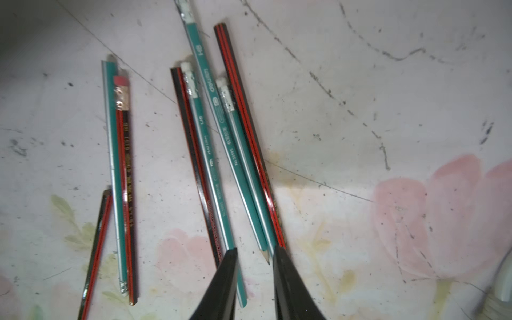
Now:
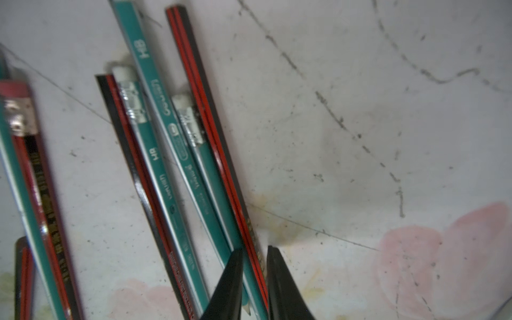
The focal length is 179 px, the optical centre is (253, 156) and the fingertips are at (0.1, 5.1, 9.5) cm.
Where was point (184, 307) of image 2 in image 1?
[216, 254]
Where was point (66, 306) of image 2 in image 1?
[128, 250]
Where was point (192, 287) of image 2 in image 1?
[223, 232]
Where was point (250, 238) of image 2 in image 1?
[267, 186]
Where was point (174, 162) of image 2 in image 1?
[214, 127]
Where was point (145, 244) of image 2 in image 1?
[189, 196]
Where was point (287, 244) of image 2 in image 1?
[296, 195]
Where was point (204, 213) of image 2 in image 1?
[234, 164]
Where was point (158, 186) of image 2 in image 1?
[203, 143]
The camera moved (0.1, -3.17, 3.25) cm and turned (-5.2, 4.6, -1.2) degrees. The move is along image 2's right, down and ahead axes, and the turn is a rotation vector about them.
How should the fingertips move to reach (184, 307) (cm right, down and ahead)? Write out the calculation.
Same point in image 1: (216, 254)
Lens distortion: small
Corrected for the turn = (216, 254) rotated by (5.2, -4.6, 1.2) degrees = (201, 235)
Shift in y = 235 - 307 = -72 px
Pixels from centre = 235 - 156 = 79 px
Depth = (focal length · move down - pixels from centre · move ahead) / shift = (179 · (-3.17) - 79 · 3.25) / (-72) = (-567.43 - 256.75) / (-72) = -824.18 / (-72) = 11.4 cm
Right of the camera ≈ -4.4 cm
Down from the camera ≈ 9.0 cm
From the fingertips = (right, down, depth) - fingertips = (-4.4, 9.0, 11.4) - (0.1, 5.1, 9.5) = (-4.5, 3.9, 1.9) cm
Between the fingers? no
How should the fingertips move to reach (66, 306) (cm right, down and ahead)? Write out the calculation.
Same point in image 1: (128, 250)
Lens distortion: small
Corrected for the turn = (128, 250) rotated by (5.2, -4.6, 1.2) degrees = (110, 232)
Shift in y = 232 - 306 = -74 px
Pixels from centre = 232 - 156 = 76 px
Depth = (focal length · move down - pixels from centre · move ahead) / shift = (179 · (-3.17) - 76 · 3.25) / (-74) = (-567.43 - 247) / (-74) = -814.43 / (-74) = 11.0 cm
Right of the camera ≈ -11.5 cm
Down from the camera ≈ 8.6 cm
From the fingertips = (right, down, depth) - fingertips = (-11.5, 8.6, 11.0) - (0.1, 5.1, 9.5) = (-11.6, 3.5, 1.5) cm
Between the fingers? no
